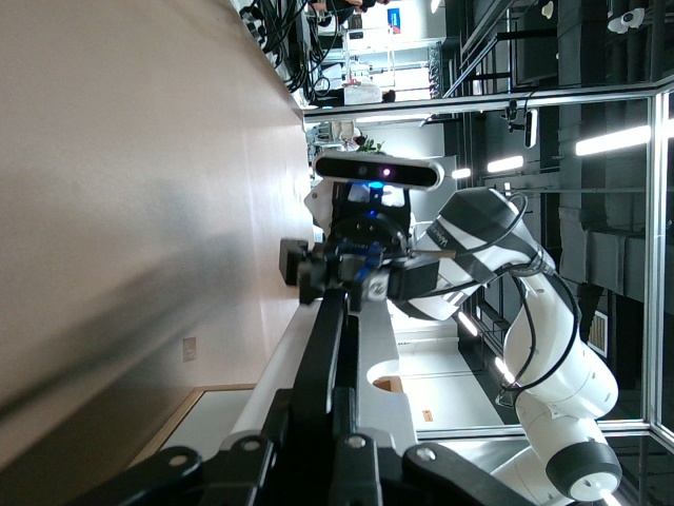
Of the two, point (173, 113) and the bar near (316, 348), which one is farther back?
point (173, 113)

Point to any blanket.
no blanket in this image

